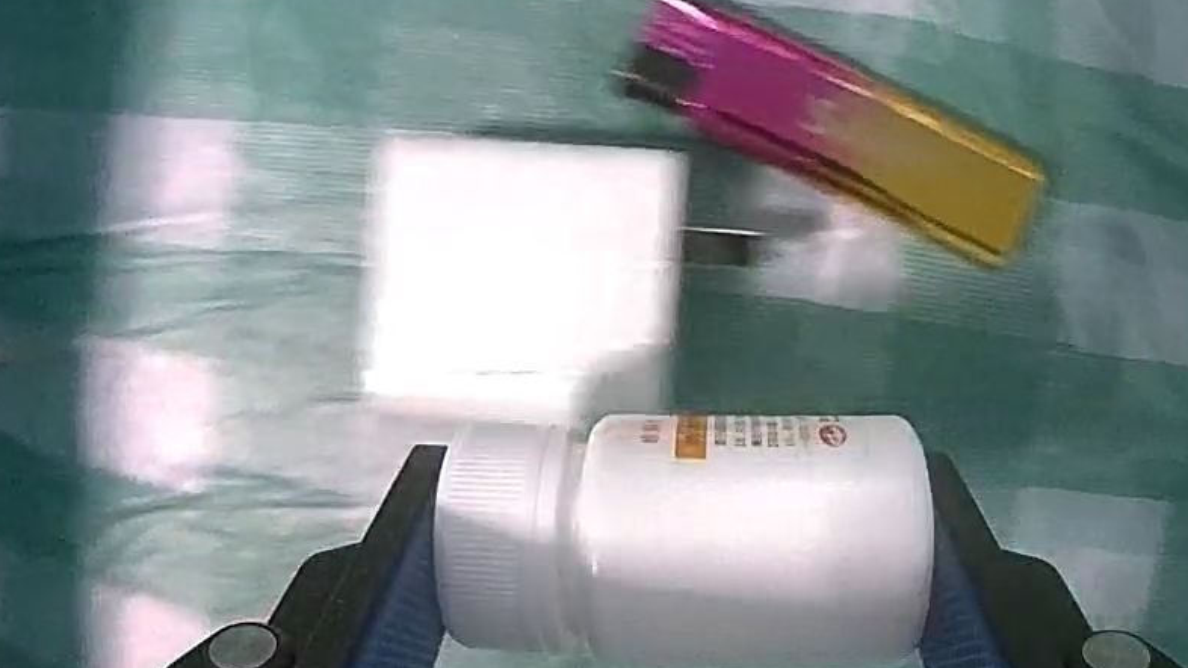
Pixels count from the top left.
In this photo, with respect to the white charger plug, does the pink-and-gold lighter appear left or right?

Right.

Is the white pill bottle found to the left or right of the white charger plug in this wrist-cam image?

Right.

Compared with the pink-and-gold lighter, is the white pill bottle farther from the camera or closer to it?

Closer.

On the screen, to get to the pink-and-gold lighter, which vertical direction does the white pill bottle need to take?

Up.

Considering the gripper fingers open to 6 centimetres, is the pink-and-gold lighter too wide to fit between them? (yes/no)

No.

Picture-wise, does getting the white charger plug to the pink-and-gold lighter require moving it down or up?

Up.

